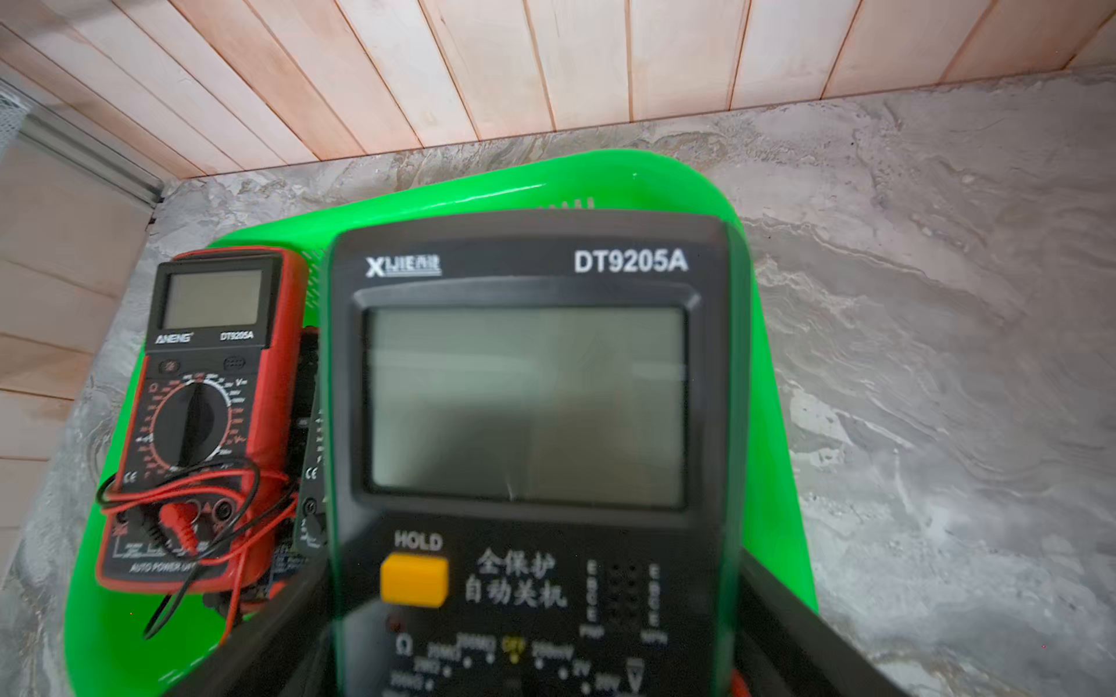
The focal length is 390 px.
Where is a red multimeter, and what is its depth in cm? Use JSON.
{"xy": [195, 487], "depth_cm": 20.5}
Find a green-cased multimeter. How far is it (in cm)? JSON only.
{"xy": [536, 429], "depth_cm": 7.7}
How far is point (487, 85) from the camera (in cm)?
34.1
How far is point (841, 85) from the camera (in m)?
0.289
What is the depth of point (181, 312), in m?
0.240
